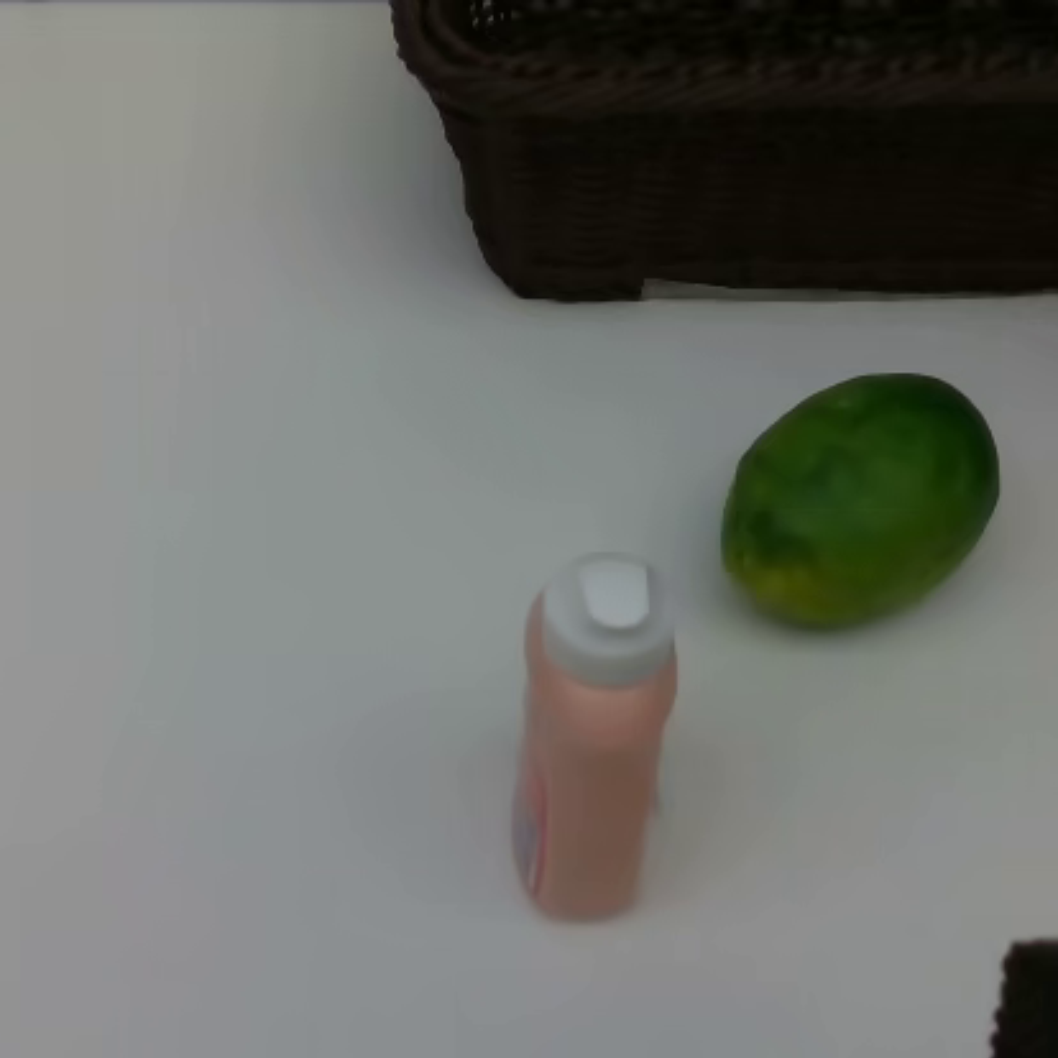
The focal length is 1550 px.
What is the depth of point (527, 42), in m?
0.577
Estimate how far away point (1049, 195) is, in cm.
49.3
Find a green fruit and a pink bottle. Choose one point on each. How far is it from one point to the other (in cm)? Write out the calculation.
Green fruit: pixel (859, 499), depth ≈ 40.9 cm
Pink bottle: pixel (594, 744), depth ≈ 33.0 cm
Offset across the image ≈ 9.7 cm
Depth offset = 40.9 - 33.0 = 7.9 cm
Straight-line distance = √(offset across the image² + depth offset²) = √(9.7² + 7.9²) = 12.5 cm
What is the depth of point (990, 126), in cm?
46.7
